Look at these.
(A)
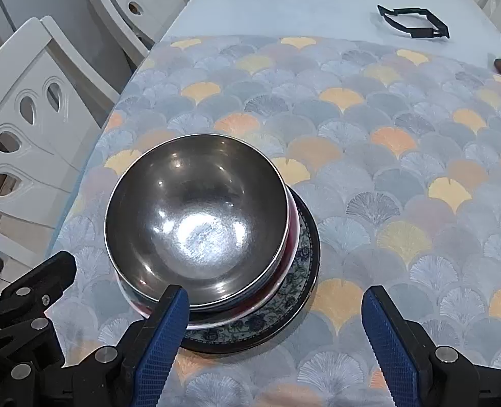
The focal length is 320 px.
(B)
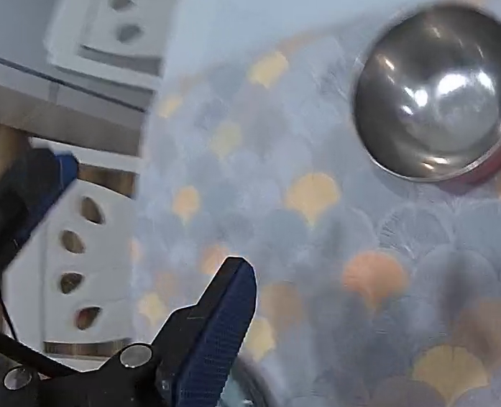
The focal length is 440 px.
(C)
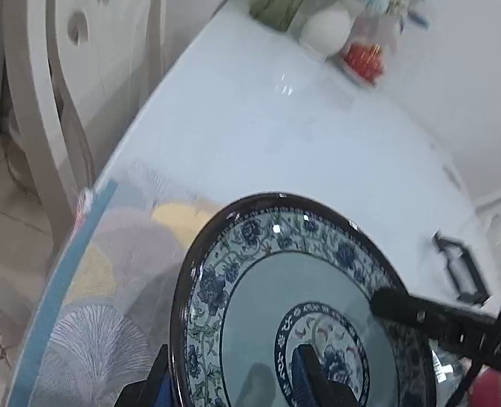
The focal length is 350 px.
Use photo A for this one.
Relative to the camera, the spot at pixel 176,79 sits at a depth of 43.6 cm.
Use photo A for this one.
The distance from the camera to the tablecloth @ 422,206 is 29.8 cm.
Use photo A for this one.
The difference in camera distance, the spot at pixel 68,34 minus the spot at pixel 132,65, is -45.1 cm.
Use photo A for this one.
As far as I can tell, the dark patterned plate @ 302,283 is 25.2 cm from the camera.
